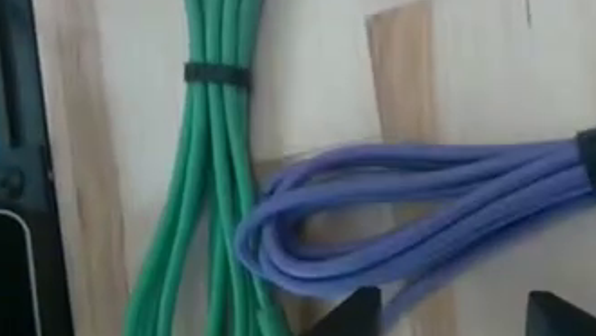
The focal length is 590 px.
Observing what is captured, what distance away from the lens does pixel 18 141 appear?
0.19 meters

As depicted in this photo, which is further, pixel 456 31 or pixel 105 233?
pixel 105 233

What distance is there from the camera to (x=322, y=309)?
0.13 m

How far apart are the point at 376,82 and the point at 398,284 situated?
0.04 metres

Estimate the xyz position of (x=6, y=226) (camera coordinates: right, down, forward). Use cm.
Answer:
(-7.9, 1.7, 17.8)

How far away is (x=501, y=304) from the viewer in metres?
0.11

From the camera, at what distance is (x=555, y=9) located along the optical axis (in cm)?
10.9

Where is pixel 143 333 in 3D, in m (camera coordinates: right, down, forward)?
(-0.039, 0.043, 0.157)

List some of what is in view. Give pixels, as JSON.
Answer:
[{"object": "green bundled cable", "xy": [212, 100]}, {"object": "light purple USB cable", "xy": [580, 172]}]

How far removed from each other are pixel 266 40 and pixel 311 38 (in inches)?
0.51

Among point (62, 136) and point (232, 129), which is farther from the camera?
point (62, 136)

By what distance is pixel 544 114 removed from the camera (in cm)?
10.9

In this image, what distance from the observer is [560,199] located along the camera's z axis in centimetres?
10.0

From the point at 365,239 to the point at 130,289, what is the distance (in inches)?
3.17

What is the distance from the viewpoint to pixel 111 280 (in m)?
0.18

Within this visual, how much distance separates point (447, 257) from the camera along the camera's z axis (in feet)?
0.37

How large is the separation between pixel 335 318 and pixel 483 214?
3.6 centimetres

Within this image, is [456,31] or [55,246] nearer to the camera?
[456,31]
